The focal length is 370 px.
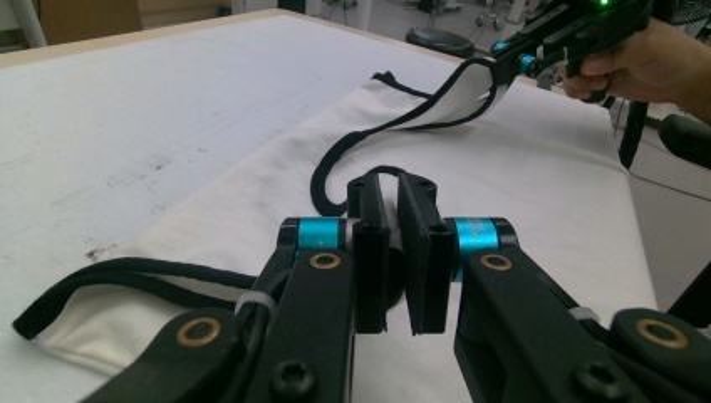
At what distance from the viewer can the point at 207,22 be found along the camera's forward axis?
0.504 metres

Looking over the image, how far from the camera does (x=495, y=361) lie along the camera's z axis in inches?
2.81

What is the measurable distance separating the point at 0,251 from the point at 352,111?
0.260 m

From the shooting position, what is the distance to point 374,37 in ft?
1.879

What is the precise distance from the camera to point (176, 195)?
214 millimetres

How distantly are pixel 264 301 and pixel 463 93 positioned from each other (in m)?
0.282

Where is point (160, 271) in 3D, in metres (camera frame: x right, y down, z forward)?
(-0.087, 0.031, 0.162)

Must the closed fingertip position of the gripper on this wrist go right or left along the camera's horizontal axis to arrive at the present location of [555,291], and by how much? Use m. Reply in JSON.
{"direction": "right", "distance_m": 0.030}

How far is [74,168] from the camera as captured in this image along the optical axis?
0.718ft

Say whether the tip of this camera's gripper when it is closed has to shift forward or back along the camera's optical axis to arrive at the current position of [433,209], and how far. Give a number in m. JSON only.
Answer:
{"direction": "back", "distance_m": 0.023}

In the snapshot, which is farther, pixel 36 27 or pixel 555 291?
pixel 36 27

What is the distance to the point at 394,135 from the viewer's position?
313mm

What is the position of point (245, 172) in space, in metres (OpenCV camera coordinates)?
(-0.073, -0.020, 0.242)

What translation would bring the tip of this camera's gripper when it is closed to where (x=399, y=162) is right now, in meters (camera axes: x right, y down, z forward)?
(0.024, -0.038, 0.166)

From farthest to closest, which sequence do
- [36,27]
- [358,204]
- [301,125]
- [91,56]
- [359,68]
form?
[36,27] > [359,68] > [91,56] > [301,125] > [358,204]

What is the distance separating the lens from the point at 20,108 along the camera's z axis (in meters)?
0.263

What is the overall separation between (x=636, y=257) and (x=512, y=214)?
78mm

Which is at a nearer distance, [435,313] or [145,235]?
[435,313]

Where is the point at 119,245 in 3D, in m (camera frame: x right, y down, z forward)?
(-0.116, 0.022, 0.178)

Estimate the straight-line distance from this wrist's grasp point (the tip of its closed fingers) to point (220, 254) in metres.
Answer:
0.107

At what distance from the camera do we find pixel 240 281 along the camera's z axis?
6.41 inches

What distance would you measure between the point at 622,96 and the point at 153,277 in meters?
0.421

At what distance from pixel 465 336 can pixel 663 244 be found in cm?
166.4

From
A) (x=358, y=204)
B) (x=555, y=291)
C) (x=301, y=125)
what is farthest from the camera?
(x=301, y=125)

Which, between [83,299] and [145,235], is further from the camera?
[145,235]

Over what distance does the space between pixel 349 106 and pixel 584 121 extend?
0.271 metres

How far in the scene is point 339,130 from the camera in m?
0.307
